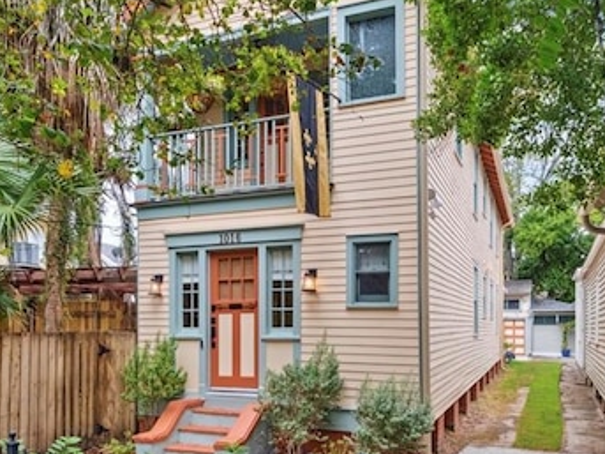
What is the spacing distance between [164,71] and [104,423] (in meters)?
6.18

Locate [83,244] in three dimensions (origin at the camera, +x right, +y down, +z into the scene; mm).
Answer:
(-4421, 372, 11573)

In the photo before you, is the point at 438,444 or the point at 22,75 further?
the point at 438,444

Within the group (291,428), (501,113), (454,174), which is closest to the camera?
(501,113)

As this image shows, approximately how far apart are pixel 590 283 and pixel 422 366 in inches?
470

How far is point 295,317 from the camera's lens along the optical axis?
26.7ft

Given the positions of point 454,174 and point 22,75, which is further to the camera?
point 454,174

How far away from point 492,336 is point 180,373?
11.7 m

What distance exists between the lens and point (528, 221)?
104ft

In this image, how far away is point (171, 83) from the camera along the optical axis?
4563mm

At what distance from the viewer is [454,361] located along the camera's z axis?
9.74 metres

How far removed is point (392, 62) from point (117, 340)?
589 cm

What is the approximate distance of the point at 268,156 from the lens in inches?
342

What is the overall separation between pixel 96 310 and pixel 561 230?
26182 mm

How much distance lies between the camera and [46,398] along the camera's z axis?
25.2 feet

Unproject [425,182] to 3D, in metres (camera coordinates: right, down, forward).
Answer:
(1.64, -0.58, 7.49)

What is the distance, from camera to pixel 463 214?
37.2 feet

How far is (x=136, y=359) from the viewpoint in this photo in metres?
8.58

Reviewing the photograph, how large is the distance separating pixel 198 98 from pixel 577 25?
10.4ft

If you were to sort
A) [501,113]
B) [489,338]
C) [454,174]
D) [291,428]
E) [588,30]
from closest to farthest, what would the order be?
1. [588,30]
2. [501,113]
3. [291,428]
4. [454,174]
5. [489,338]

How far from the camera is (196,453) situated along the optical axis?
7473mm

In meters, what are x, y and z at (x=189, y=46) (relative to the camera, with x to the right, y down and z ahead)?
(-0.89, -1.41, 4.56)

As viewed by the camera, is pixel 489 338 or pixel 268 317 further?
pixel 489 338
